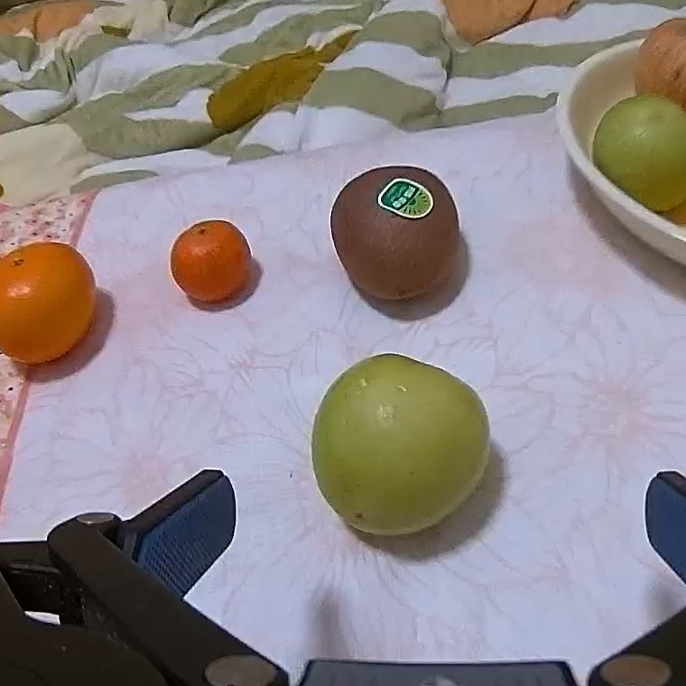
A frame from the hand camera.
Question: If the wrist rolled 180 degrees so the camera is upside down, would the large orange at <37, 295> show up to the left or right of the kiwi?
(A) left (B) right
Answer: B

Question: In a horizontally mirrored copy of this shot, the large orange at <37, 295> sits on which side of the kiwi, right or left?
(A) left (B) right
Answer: B

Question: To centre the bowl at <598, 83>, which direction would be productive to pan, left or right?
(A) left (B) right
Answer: B

